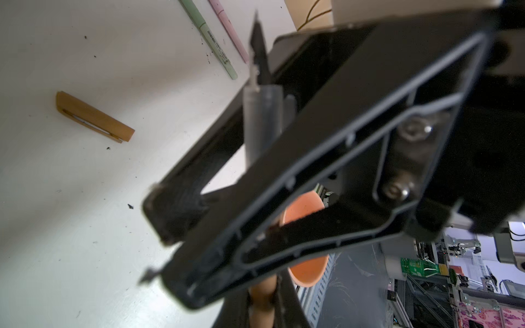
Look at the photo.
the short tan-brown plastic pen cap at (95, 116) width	18 millimetres
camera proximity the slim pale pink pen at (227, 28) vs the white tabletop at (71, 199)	The white tabletop
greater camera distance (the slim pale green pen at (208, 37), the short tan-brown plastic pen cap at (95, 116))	The slim pale green pen
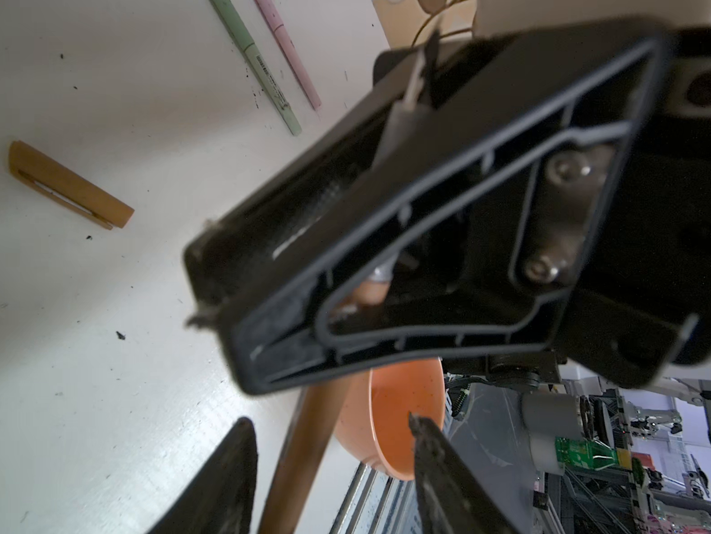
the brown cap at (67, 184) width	18 millimetres
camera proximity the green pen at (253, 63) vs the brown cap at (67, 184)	The brown cap
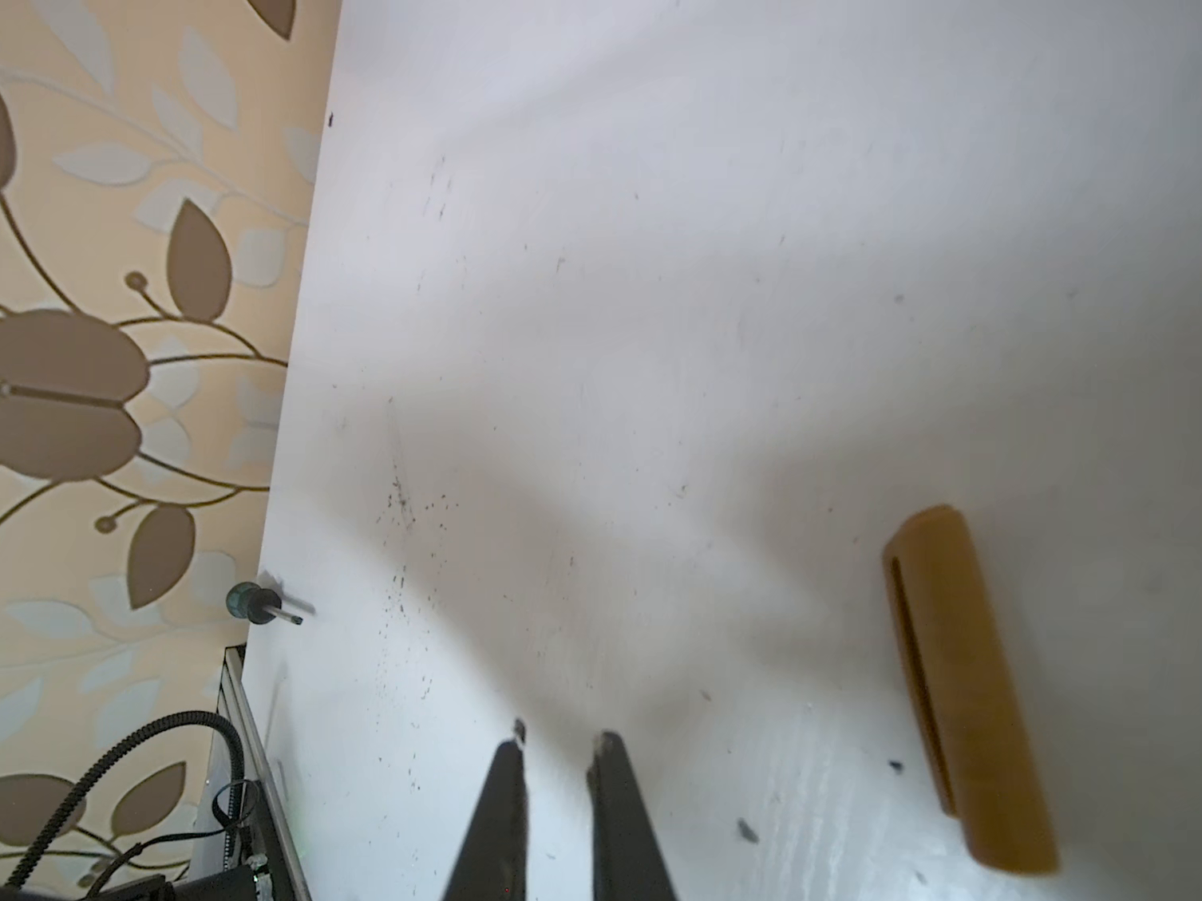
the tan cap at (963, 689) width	19 millimetres
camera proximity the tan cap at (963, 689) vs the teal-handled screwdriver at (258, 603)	The tan cap
